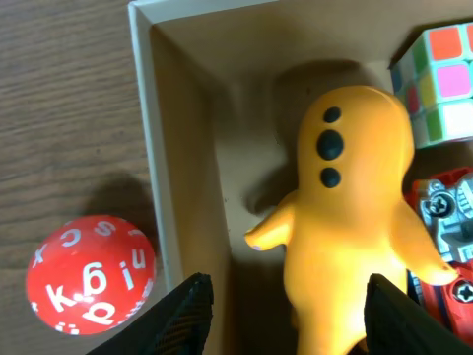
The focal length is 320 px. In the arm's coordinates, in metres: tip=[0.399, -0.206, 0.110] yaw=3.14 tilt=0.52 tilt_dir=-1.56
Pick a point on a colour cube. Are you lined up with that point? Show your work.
Colour cube: at (471, 77)
Spot straight below the gripper: (281, 256)
Error right in the picture: about 0.090 m
Error up in the picture: about 0.087 m
Picture right, in the arm's axes = (cos(yaw), sin(yaw)) = (cos(3.14), sin(3.14)) = (-1.000, 0.002)
Picture up, in the arm's axes = (-sin(yaw), cos(yaw)) = (-0.002, -1.000)
Move = error right * picture right + error up * picture up = 0.090 * (-1.000, 0.002) + 0.087 * (-0.002, -1.000) = (-0.090, -0.087) m
Goal = tip + move = (0.399, -0.206) + (-0.090, -0.087) = (0.309, -0.293) m
Length of the move = sqrt((-0.090)^2 + (-0.087)^2) = 0.125 m
Lined up (within 0.02 m)? 0.125 >= 0.02, so no
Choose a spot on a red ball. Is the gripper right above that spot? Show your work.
Red ball: at (90, 279)
Spot straight below the gripper: (281, 256)
Error right in the picture: about -0.095 m
Error up in the picture: about -0.013 m
Picture right, in the arm's axes = (cos(yaw), sin(yaw)) = (cos(3.14), sin(3.14)) = (-1.000, 0.002)
Picture up, in the arm's axes = (-sin(yaw), cos(yaw)) = (-0.002, -1.000)
Move = error right * picture right + error up * picture up = -0.095 * (-1.000, 0.002) + (-0.013) * (-0.002, -1.000) = (0.095, 0.013) m
Goal = tip + move = (0.399, -0.206) + (0.095, 0.013) = (0.494, -0.193) m
Length of the move = sqrt(0.095^2 + 0.013^2) = 0.096 m
Lined up (within 0.02 m)? 0.096 >= 0.02, so no
